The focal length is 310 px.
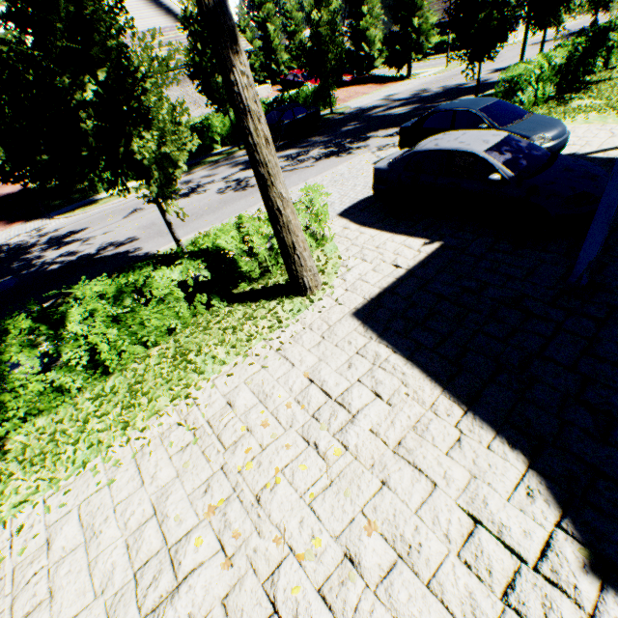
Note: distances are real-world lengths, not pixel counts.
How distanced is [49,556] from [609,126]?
1693 centimetres

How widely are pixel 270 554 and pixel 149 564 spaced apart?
1.34 metres

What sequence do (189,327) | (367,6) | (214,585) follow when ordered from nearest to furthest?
(214,585), (189,327), (367,6)

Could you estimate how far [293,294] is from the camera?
21.2 feet

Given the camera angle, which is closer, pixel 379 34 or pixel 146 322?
pixel 146 322

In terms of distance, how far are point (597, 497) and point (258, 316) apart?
5234mm

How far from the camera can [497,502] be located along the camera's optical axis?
307cm

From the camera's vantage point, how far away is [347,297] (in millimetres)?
6047

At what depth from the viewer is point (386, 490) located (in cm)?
336

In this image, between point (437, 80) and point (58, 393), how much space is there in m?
32.2

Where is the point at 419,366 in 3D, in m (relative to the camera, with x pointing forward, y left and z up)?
(4.48, -1.60, -0.83)

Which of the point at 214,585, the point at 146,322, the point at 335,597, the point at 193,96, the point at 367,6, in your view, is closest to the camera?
the point at 335,597

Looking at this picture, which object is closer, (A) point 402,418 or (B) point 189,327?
(A) point 402,418

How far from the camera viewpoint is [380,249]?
282 inches

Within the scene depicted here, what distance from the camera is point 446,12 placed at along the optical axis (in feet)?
48.8

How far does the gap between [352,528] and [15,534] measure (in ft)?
13.6

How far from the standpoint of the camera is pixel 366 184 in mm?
10453

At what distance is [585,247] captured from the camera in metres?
4.63

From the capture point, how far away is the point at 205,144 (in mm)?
20109

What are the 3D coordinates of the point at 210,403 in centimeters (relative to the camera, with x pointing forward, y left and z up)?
(475, 152, -145)

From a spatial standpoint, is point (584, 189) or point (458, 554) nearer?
point (458, 554)

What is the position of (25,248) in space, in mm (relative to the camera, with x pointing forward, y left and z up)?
(12914, 11845, 2522)

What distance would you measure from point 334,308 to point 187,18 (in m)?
18.1
